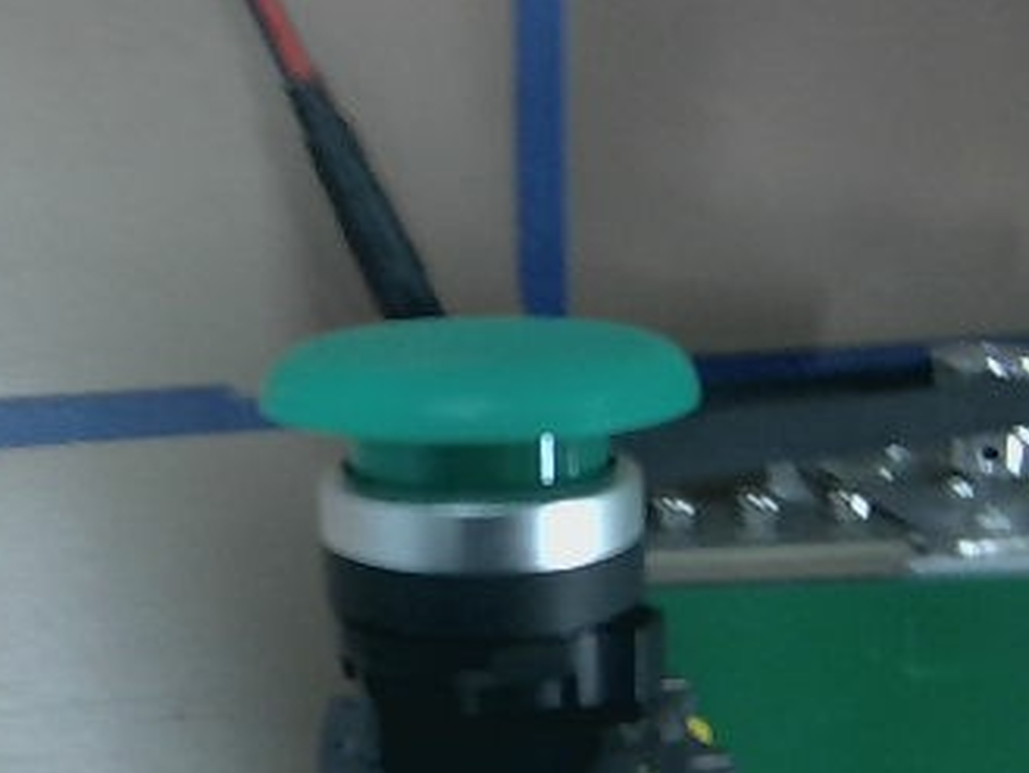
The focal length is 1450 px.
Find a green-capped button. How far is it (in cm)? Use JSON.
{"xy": [455, 405], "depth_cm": 12.2}
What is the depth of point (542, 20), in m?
0.278
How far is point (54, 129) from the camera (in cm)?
27.5
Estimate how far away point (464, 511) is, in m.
0.121
